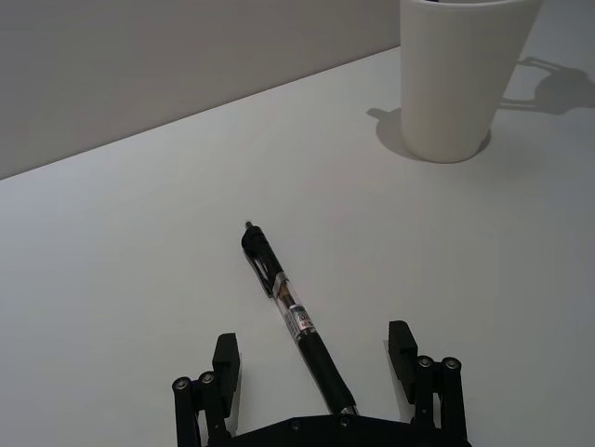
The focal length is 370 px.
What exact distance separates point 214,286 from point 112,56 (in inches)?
8.93

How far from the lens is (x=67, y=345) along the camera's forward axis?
0.205m

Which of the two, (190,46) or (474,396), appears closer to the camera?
(474,396)

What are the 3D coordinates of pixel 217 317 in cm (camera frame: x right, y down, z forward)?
(-4.7, 5.7, 21.1)

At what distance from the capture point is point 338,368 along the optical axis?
0.185 m

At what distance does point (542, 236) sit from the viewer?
0.229m

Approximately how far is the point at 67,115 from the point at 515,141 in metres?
0.384

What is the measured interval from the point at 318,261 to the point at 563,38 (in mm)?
431

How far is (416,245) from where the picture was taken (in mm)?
235

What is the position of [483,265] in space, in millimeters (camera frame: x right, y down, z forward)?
(111, 29, 219)

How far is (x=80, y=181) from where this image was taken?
306 millimetres

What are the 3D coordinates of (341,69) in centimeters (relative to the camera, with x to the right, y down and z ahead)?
(4.9, -17.0, 42.0)

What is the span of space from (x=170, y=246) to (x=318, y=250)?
0.101 metres

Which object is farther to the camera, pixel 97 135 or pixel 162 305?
pixel 97 135

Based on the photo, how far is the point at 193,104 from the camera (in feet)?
1.219

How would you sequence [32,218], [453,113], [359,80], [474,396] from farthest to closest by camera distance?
[359,80]
[32,218]
[453,113]
[474,396]

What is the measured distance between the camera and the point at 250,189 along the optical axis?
0.940ft

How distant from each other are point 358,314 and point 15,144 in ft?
1.049

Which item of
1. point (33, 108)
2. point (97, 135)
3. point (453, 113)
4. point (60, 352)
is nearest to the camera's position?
point (60, 352)

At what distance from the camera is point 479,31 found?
0.665ft

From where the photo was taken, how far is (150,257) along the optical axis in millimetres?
245

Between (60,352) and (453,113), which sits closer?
(60,352)

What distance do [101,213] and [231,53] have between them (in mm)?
198
